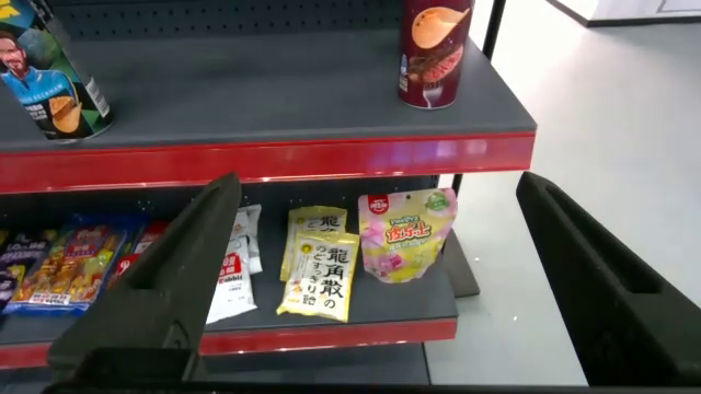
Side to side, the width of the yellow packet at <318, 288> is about 12.0 centimetres.
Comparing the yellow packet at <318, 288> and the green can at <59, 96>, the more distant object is the yellow packet.
